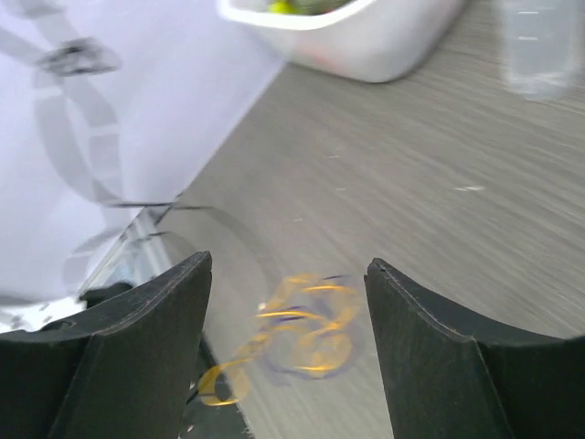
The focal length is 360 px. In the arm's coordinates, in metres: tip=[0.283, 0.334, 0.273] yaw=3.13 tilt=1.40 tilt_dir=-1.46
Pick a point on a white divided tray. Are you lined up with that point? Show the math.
White divided tray: pixel (370, 40)
Going straight down, the gripper lands at: (441, 344)
Offset right in the picture ≈ 0.004 m
Offset up in the picture ≈ 0.324 m
Picture right, in the arm's axes = (cos(yaw), sin(yaw)) = (cos(3.13), sin(3.13)) = (-1.000, 0.012)
Picture up, in the arm's axes = (-sin(yaw), cos(yaw)) = (-0.012, -1.000)
Move = offset right · picture right + offset up · picture up = 0.004 · (-1.000, 0.012) + 0.324 · (-0.012, -1.000) = (-0.008, -0.324) m
Goal = tip + move = (0.283, 0.334) + (-0.008, -0.324) = (0.275, 0.010) m
Distance to move = √((-0.008)² + (-0.324)²) = 0.324 m
Lined up (within 0.02 m)? 0.324 ≥ 0.02, so no
